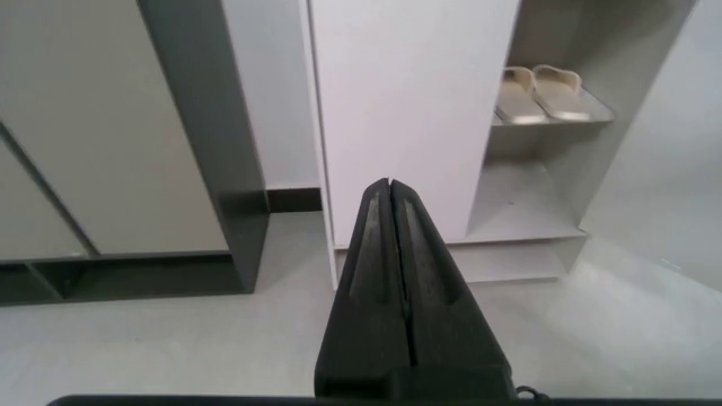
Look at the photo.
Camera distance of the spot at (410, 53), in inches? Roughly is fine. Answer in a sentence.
The spot at (410, 53) appears at a camera distance of 20 inches.
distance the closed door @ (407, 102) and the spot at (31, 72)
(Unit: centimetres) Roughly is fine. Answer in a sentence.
The closed door @ (407, 102) and the spot at (31, 72) sit about 52 centimetres from each other.
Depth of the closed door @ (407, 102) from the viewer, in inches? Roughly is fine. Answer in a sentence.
The camera sees the closed door @ (407, 102) at a depth of 22 inches.
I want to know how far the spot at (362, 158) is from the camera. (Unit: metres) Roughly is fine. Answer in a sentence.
In camera coordinates, the spot at (362, 158) has a depth of 0.62 metres.
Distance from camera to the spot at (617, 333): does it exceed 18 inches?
yes
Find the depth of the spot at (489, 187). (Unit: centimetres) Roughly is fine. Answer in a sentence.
From the lens, the spot at (489, 187) is about 87 centimetres away.
